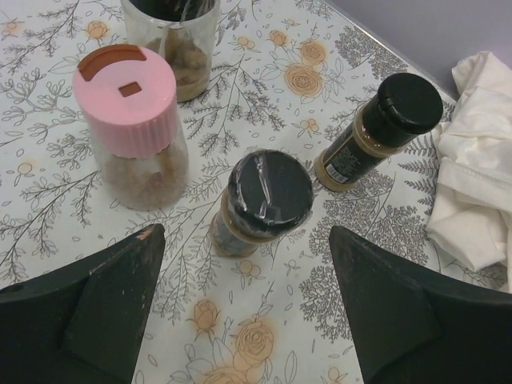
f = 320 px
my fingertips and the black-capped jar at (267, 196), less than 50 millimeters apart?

Yes

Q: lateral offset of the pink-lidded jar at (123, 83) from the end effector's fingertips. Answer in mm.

58 left

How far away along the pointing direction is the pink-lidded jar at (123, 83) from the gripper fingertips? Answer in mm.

50

